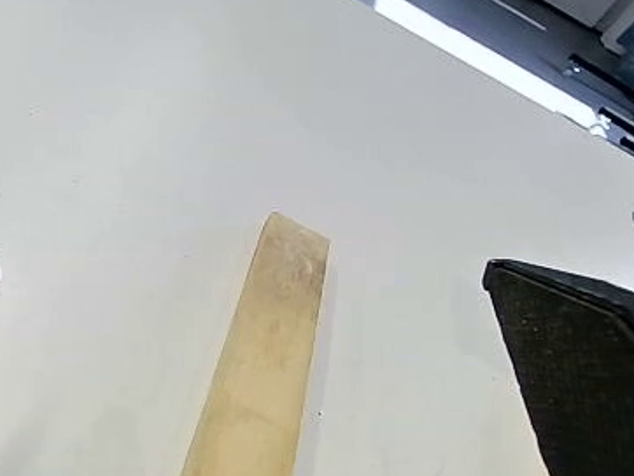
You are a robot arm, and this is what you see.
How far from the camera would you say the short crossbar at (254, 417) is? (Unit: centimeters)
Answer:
13.9 cm.
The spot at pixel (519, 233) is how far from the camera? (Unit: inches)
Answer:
12.1 in.
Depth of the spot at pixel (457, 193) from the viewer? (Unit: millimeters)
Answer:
304 mm.
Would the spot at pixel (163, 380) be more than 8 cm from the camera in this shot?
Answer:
Yes.
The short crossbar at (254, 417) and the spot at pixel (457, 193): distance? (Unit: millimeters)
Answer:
203 mm.
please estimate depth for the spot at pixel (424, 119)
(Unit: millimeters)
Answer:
350 mm.
